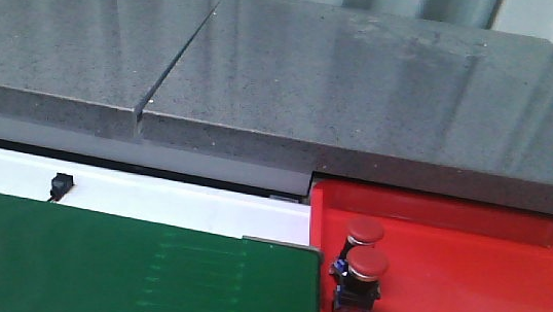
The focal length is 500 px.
Question: Keeping the red tray @ (469, 279) where it is, which way must the red button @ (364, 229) be moved to reach it, right or left?
Answer: right

Question: is the red button less than 2.4 centimeters across
Answer: nope

Question: Determine whether the red button is down or up from the red tray @ (469, 279) in the image.
Answer: up

